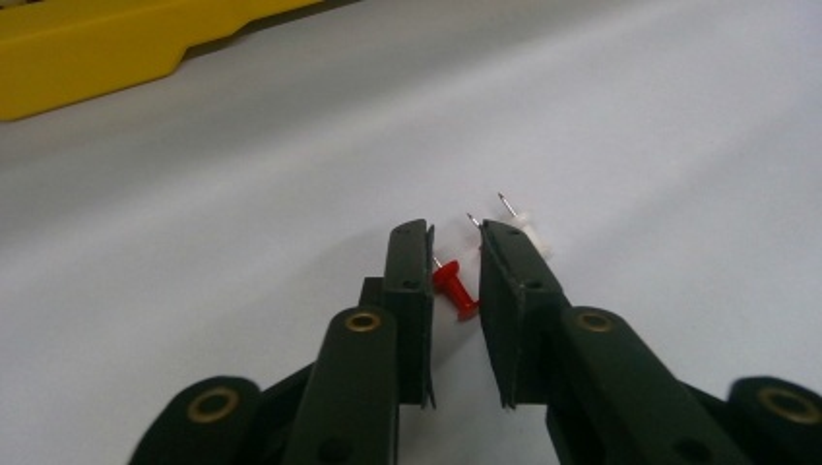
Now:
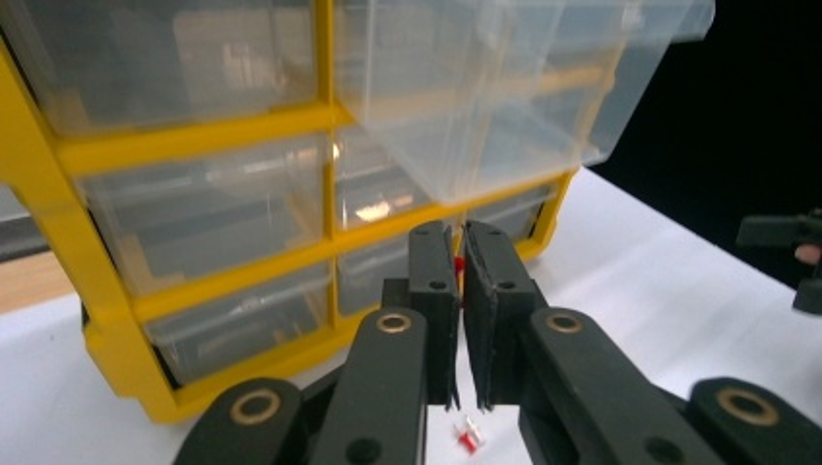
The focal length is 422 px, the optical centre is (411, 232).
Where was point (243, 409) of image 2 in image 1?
on the gripper
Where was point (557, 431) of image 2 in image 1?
on the gripper
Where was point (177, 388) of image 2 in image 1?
out of view
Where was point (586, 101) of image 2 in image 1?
out of view
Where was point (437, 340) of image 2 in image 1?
on the gripper
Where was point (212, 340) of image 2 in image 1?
out of view
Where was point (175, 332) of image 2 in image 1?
out of view
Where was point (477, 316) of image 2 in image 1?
on the gripper
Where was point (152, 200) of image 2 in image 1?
out of view
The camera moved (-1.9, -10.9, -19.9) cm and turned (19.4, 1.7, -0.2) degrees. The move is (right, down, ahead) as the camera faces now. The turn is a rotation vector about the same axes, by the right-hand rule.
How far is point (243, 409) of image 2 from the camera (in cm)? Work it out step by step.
In image 1: it moves with the camera, so can't triangulate
Estimated depth ≈ 5.7 cm
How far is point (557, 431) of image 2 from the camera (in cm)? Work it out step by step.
In image 1: it moves with the camera, so can't triangulate
Estimated depth ≈ 6.8 cm
